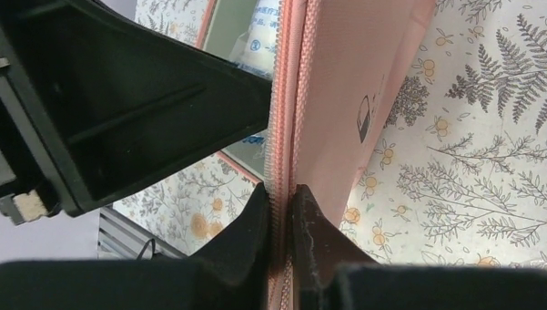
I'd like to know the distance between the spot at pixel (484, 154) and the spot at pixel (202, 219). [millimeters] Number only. 402
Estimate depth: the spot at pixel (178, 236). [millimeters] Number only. 639
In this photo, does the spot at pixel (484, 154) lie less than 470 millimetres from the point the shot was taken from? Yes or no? yes
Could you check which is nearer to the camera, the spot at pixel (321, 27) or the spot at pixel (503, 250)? spot at pixel (321, 27)
